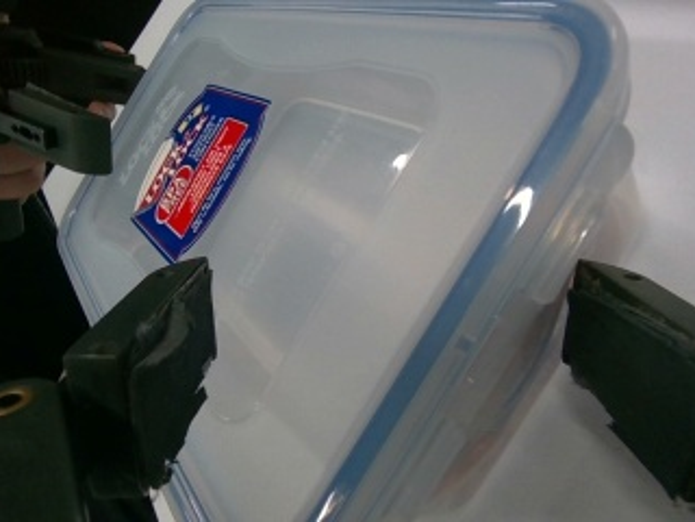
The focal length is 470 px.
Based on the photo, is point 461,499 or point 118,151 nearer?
point 461,499

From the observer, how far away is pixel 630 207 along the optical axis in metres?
0.13

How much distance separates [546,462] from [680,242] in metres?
0.07

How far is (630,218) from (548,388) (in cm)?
5.1

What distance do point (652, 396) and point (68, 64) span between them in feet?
0.85

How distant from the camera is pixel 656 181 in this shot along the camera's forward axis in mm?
125

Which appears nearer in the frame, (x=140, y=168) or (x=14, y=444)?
(x=14, y=444)

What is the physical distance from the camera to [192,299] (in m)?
0.08

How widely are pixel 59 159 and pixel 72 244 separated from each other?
0.103 ft

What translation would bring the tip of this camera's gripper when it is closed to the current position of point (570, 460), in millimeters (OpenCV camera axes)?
(46, 41, 4)

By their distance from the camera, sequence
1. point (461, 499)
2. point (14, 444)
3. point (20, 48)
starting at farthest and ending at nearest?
point (20, 48) > point (461, 499) > point (14, 444)

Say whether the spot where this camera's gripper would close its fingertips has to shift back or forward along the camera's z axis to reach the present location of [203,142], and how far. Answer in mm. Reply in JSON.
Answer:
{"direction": "forward", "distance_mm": 29}

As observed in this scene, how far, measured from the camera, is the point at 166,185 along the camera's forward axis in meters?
0.15

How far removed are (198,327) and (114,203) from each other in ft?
0.34

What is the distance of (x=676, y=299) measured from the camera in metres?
0.08

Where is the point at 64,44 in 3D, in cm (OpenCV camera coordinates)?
(-14.1, -10.8, 23.4)

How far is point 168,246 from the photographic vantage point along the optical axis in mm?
136

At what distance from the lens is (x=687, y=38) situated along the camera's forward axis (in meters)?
0.13

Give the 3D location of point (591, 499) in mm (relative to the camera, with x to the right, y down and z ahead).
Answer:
(58, 57, 111)

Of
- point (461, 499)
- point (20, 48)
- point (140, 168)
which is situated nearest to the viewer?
point (461, 499)

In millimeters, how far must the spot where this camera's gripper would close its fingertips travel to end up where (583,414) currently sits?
59

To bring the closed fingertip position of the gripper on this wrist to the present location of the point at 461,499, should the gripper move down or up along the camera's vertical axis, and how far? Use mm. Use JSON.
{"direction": "down", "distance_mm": 57}

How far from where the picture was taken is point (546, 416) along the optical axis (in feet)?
0.40

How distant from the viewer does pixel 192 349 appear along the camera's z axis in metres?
0.08

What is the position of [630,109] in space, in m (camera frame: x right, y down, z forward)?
(0.082, -0.044, 0.136)

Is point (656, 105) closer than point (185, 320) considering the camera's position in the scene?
No

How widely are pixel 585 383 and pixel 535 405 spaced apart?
0.04 meters
